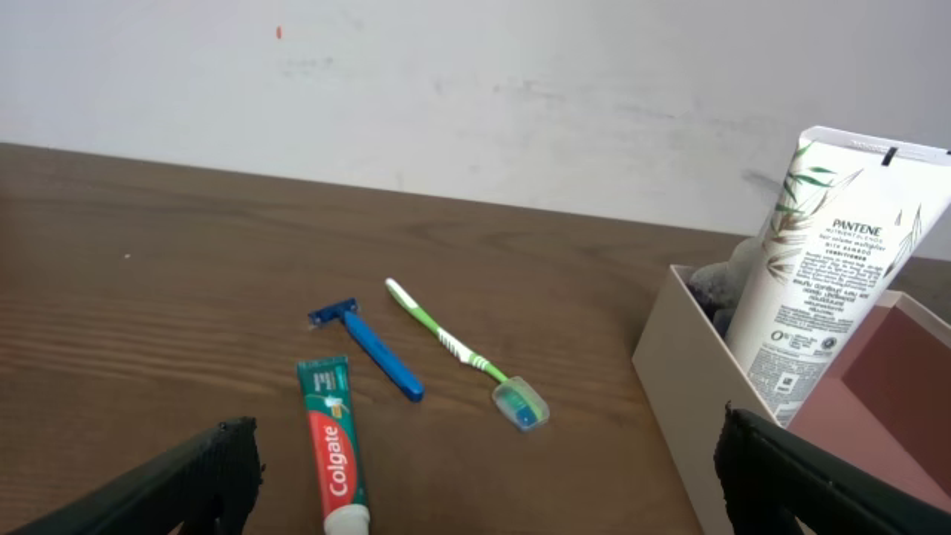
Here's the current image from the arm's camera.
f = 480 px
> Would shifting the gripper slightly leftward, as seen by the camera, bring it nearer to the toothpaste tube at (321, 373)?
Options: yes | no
yes
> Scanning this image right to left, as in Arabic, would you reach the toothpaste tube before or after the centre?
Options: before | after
after
